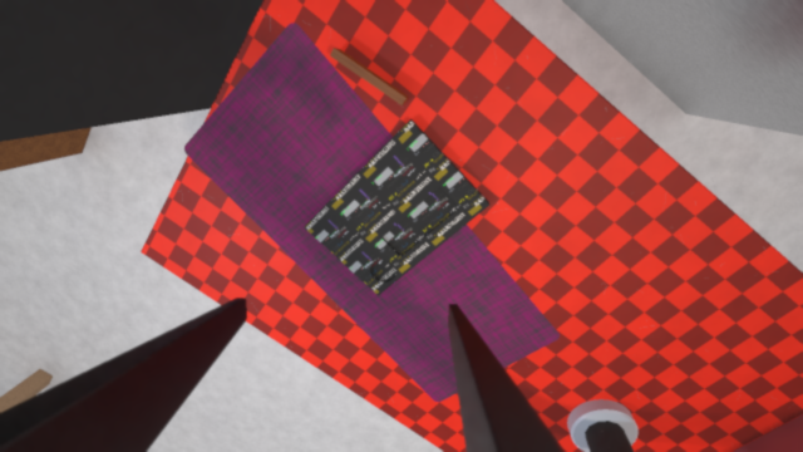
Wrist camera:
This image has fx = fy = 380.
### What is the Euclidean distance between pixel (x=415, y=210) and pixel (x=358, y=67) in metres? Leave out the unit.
0.17

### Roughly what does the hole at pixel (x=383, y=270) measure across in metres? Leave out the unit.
0.03

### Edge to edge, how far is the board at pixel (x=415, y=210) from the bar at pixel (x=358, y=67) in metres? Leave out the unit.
0.02

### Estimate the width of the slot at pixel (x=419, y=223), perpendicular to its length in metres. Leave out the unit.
0.03

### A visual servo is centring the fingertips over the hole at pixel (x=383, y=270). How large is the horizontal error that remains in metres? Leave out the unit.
0.15

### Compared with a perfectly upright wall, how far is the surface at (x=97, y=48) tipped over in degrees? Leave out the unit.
0

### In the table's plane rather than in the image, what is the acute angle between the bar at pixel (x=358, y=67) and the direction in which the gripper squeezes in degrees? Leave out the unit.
32

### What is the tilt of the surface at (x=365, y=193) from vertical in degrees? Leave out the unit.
90

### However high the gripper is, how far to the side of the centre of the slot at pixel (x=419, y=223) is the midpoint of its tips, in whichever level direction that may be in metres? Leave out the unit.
0.07

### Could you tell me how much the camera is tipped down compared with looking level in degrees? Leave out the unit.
67

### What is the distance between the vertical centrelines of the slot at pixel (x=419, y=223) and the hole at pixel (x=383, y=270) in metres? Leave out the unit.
0.08

